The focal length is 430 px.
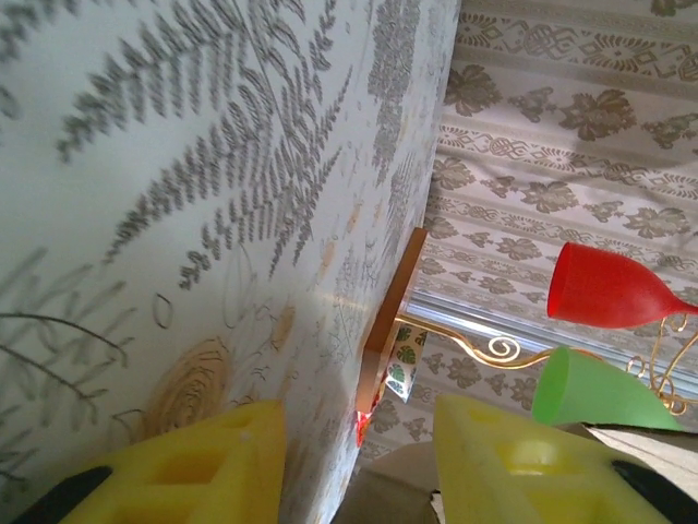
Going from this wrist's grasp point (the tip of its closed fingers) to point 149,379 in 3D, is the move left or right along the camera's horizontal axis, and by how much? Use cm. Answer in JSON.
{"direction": "left", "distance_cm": 4.3}

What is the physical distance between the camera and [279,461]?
0.091 metres

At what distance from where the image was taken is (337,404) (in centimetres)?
35.4

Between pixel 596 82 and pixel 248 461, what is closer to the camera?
pixel 248 461

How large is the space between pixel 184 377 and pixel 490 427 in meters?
0.068

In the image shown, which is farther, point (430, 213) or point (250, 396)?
point (430, 213)

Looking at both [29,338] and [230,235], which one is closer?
[29,338]

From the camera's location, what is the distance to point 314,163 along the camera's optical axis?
0.462 feet

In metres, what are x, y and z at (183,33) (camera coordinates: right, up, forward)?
(-0.027, 0.037, 0.067)

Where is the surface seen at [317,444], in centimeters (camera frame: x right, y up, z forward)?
(-2.6, -13.5, 31.4)

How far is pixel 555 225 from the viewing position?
60.7 cm

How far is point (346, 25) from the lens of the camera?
131 millimetres

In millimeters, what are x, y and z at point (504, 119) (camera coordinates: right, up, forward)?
(173, 163, 482)

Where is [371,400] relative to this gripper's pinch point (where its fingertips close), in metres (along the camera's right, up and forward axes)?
(0.019, -0.116, 0.372)

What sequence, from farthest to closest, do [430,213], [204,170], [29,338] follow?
[430,213] → [204,170] → [29,338]

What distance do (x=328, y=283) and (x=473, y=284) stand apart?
68.3 cm

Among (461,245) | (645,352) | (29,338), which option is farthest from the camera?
(645,352)

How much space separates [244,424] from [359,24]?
0.130 m

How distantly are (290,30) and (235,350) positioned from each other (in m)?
0.086

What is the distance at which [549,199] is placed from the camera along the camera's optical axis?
0.566 meters

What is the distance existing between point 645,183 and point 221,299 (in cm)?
54.6

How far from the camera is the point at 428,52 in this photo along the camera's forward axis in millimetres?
283

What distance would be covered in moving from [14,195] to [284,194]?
0.078m

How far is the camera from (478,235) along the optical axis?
2.275 ft

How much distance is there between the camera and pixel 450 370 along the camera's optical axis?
0.898m

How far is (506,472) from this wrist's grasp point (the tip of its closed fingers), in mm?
38

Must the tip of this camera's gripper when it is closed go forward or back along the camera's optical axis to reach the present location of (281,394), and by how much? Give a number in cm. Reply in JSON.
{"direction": "forward", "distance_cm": 9.0}
